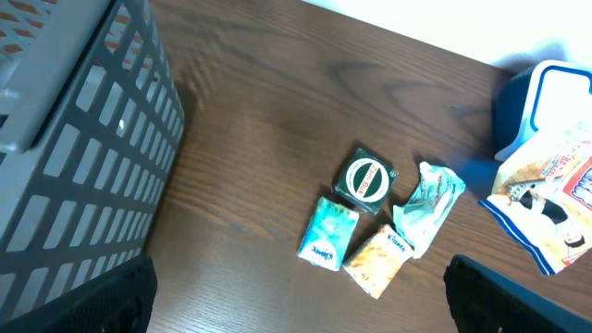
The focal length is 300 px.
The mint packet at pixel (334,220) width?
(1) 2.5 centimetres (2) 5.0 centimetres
2
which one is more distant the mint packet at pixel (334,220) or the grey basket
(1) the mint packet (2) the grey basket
1
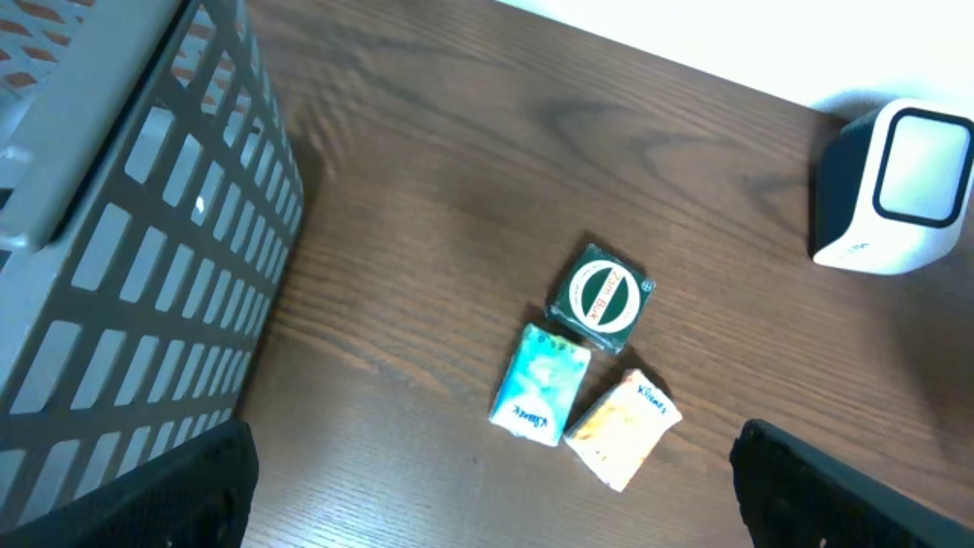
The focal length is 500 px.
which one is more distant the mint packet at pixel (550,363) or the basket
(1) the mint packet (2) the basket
1
